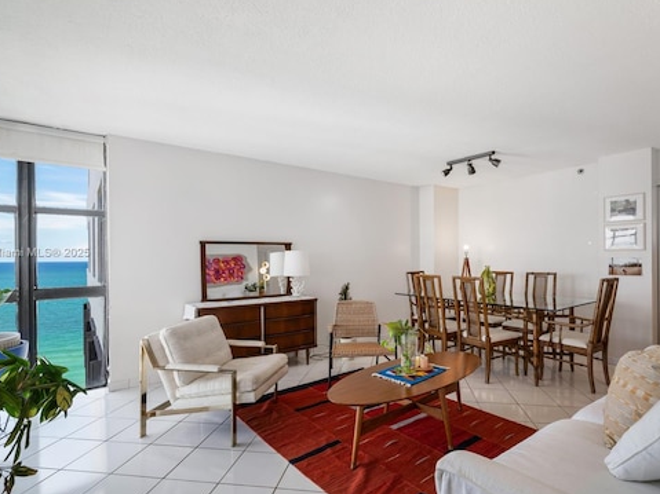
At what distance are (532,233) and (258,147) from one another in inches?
158

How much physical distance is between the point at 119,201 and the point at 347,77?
2650 millimetres

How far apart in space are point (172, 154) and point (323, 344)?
9.91 ft

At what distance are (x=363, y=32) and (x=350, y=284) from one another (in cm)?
392

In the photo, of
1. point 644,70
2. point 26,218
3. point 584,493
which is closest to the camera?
point 584,493

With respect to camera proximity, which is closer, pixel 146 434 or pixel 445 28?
pixel 445 28

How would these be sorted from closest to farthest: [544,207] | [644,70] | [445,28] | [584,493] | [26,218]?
[584,493], [445,28], [644,70], [26,218], [544,207]

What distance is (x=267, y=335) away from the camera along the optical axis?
170 inches

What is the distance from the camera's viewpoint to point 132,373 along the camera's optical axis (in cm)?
386

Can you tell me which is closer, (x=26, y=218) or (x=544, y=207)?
(x=26, y=218)

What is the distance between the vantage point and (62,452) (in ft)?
8.62

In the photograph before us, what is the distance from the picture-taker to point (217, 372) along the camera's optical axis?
271cm

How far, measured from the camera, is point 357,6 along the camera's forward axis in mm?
1783

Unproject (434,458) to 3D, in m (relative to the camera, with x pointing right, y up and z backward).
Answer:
(0.67, -1.35, -2.31)

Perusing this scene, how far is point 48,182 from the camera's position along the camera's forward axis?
380 cm

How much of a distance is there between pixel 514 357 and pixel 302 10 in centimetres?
410

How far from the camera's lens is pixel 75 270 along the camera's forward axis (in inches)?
153

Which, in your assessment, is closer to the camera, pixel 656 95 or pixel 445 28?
pixel 445 28

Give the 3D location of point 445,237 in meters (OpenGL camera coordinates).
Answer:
(1.96, 0.16, -6.14)

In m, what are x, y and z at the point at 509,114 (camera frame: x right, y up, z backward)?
(1.52, 1.11, -3.06)

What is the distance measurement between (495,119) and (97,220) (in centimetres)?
401

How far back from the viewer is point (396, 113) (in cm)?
309

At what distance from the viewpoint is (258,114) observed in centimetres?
320
